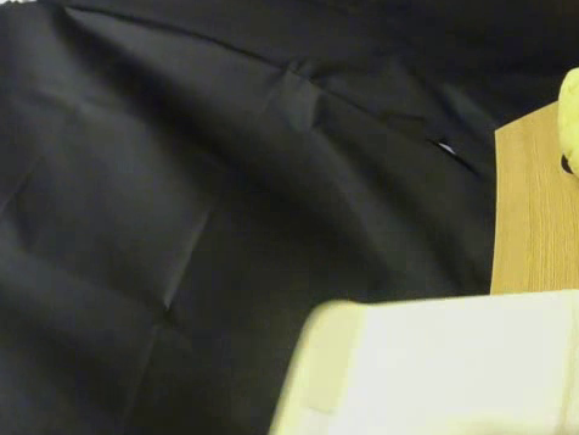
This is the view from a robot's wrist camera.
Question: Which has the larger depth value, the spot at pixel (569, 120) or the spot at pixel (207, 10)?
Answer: spot at pixel (207, 10)

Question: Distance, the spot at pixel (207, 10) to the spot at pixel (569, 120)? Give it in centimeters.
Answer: 72.9

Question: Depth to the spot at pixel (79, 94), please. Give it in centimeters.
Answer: 73.3

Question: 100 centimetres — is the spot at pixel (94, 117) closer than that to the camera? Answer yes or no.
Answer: Yes

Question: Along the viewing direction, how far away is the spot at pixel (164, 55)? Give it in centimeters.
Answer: 80.2

